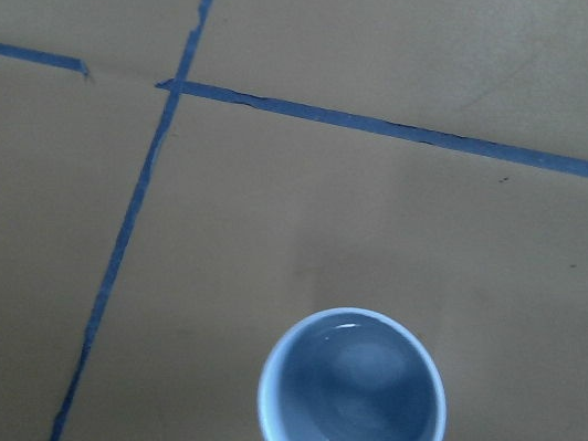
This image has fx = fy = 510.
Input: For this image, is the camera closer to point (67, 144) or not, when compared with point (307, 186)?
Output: no
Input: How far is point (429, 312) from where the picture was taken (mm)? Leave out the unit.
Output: 308
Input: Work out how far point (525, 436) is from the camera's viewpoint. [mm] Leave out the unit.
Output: 281
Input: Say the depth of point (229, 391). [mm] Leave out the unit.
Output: 326
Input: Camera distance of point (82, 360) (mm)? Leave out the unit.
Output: 356
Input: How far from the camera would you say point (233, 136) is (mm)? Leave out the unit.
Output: 366
